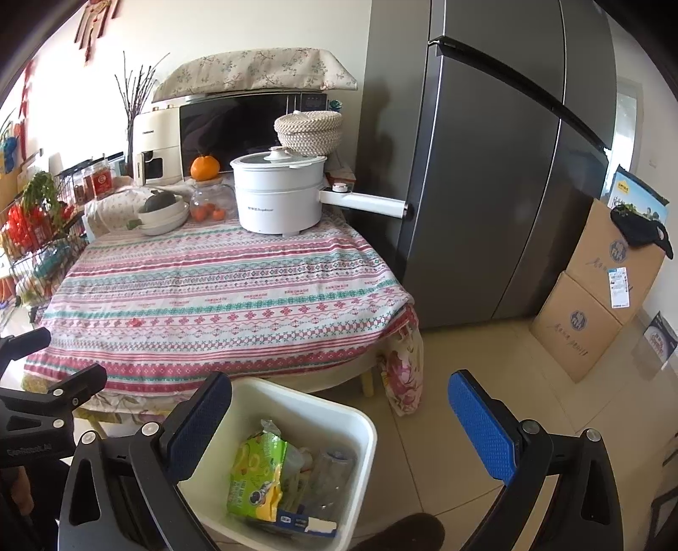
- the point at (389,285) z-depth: 43.4 centimetres.
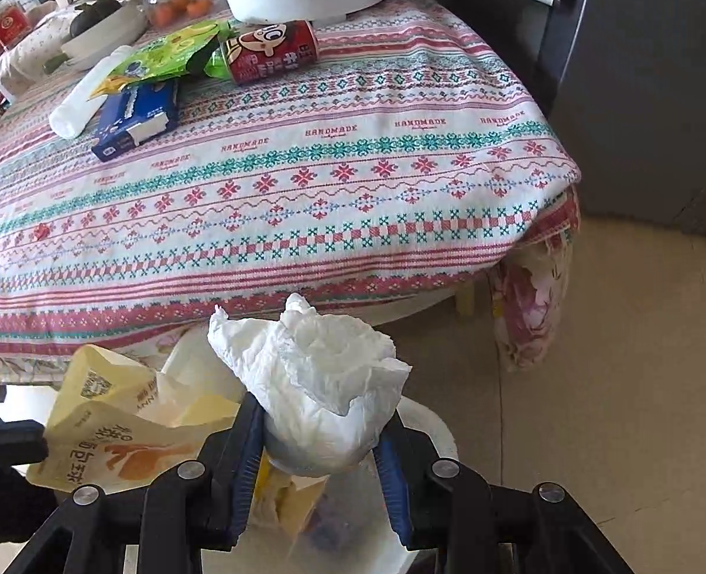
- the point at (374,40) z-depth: 32.2 centimetres.
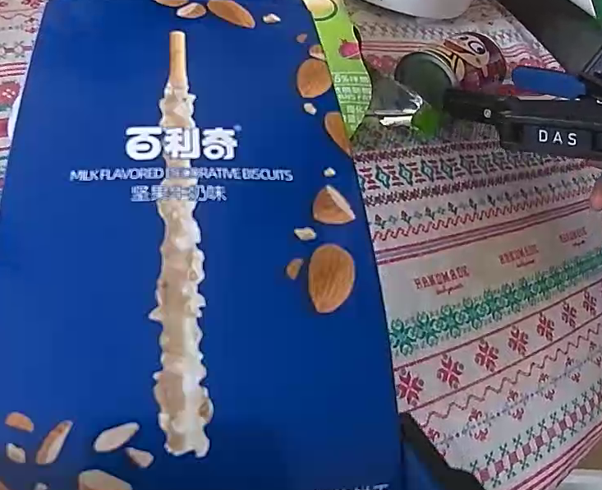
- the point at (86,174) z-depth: 11.5 centimetres.
